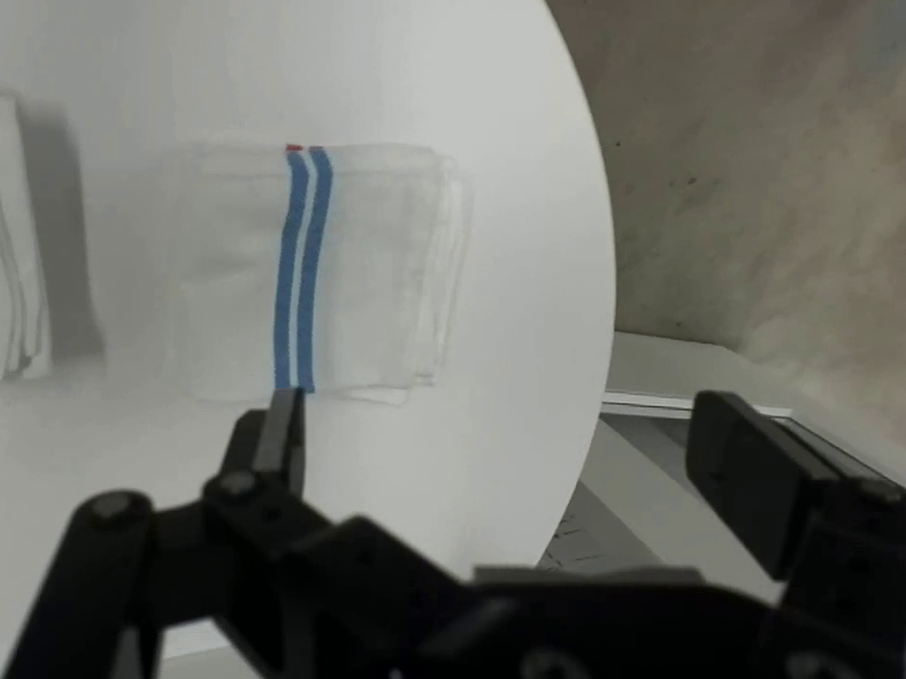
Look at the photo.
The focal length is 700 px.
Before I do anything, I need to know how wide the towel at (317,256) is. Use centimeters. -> 17.5
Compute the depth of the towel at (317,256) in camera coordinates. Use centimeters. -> 39.5
